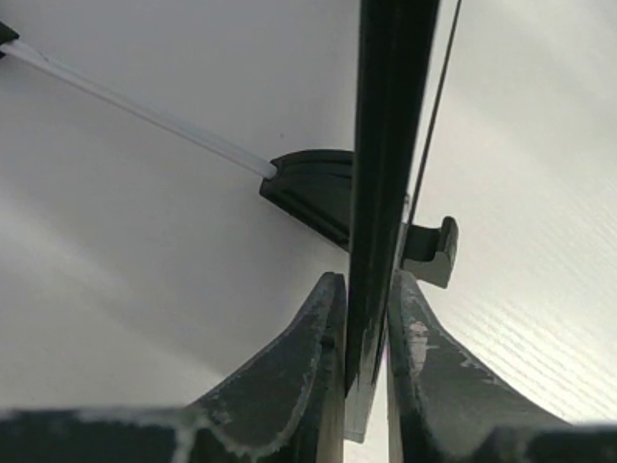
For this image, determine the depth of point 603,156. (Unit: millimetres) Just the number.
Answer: 353
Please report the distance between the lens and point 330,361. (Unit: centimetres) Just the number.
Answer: 9.7
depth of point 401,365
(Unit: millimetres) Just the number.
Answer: 93
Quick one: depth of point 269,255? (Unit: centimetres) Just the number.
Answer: 21.6
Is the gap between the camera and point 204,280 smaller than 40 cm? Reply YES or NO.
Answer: YES.
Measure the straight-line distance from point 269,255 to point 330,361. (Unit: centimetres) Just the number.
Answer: 12.1
